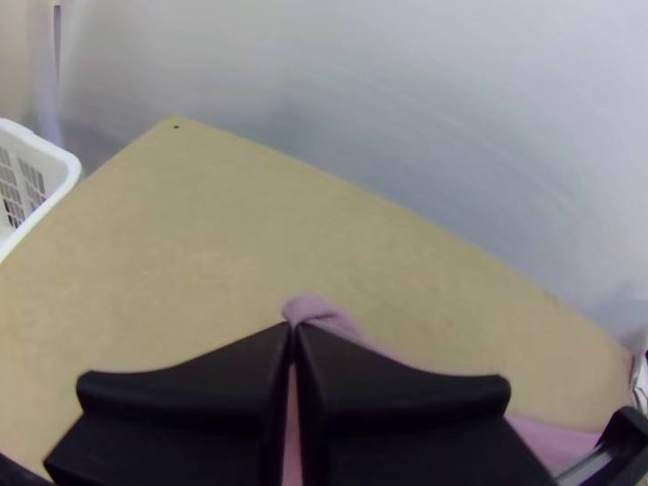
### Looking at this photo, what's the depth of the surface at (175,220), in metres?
0.247

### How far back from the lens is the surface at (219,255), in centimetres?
24.0

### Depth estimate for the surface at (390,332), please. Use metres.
0.246

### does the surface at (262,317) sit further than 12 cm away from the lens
yes

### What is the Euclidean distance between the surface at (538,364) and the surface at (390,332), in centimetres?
21.1

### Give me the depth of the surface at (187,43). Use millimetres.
333

